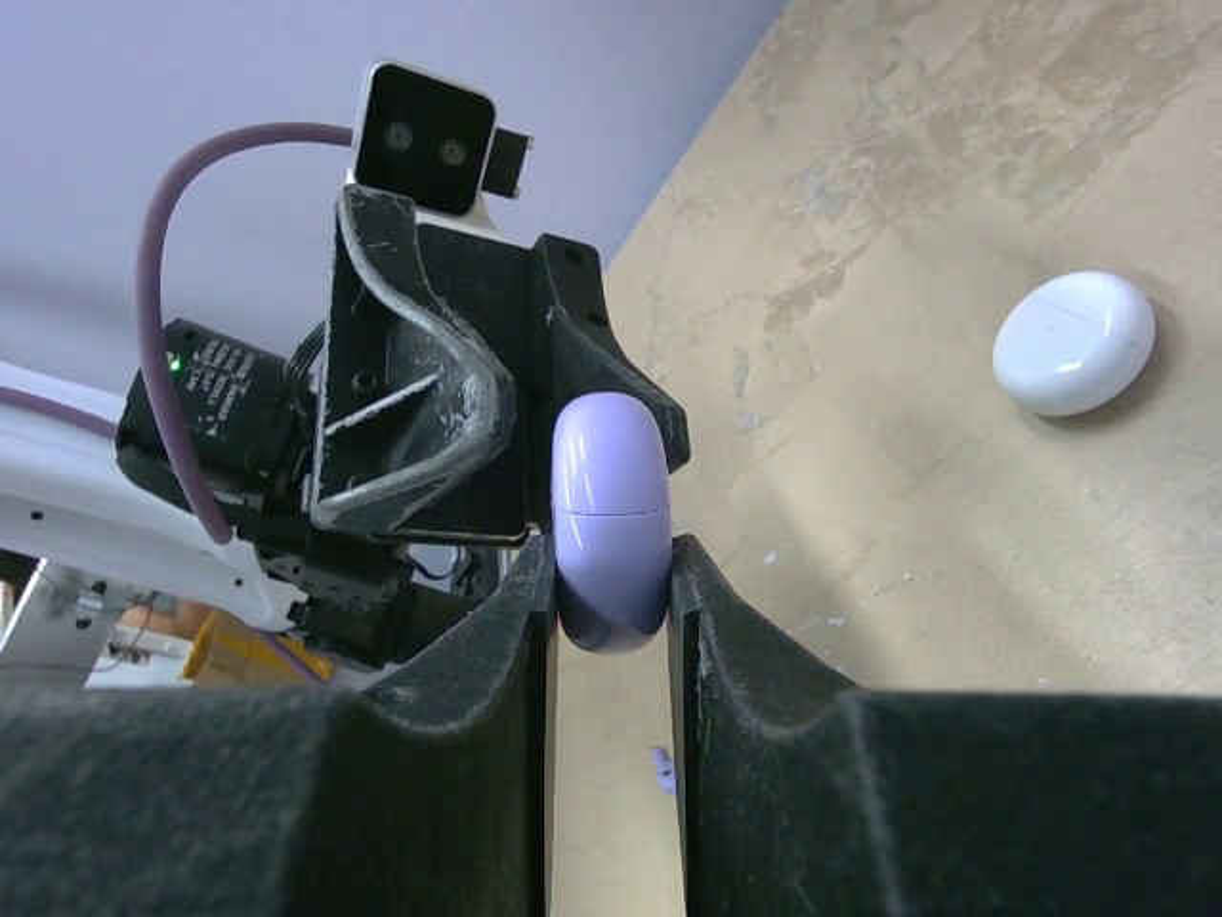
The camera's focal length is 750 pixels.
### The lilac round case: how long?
1.8 inches.

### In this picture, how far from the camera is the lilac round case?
5.0 inches.

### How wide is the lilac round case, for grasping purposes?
0.8 inches.

